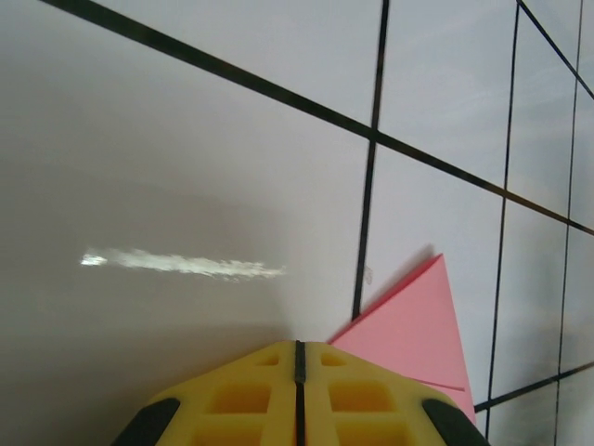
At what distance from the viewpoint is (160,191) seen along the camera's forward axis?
0.246 ft

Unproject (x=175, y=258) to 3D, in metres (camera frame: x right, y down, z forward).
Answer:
(-0.025, 0.007, 0.077)

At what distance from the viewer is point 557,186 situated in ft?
0.737

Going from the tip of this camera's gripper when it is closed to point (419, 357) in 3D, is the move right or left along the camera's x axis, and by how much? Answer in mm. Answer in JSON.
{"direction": "right", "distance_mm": 44}

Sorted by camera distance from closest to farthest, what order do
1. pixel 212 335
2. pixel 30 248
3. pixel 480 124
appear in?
pixel 30 248 → pixel 212 335 → pixel 480 124

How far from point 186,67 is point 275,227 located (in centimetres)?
4.2

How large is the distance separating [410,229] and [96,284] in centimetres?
9.9

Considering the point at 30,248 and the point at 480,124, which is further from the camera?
the point at 480,124

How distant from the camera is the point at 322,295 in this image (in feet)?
0.339

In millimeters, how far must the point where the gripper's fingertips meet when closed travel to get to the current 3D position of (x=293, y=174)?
48

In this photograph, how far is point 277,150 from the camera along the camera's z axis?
93mm

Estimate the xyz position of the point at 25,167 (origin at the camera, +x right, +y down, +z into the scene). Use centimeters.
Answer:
(-4.5, -1.0, 6.1)

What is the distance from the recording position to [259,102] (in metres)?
0.089

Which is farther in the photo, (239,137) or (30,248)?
(239,137)

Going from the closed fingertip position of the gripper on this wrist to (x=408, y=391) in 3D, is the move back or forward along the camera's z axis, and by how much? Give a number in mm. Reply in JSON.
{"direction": "back", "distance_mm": 28}

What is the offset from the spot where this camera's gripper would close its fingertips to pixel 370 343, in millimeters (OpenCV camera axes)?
(22, 3, 22)

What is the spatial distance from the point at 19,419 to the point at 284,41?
0.096 meters

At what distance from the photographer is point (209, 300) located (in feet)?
0.269

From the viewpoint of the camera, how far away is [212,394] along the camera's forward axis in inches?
2.66

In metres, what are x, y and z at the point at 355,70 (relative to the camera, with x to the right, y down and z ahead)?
(0.018, -0.047, 0.110)

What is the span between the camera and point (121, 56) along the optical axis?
0.070m

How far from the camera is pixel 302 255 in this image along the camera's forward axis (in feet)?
0.323

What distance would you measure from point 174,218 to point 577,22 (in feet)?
0.999

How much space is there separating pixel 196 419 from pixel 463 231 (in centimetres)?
13.0

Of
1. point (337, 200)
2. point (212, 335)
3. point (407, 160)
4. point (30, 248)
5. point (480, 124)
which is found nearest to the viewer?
point (30, 248)
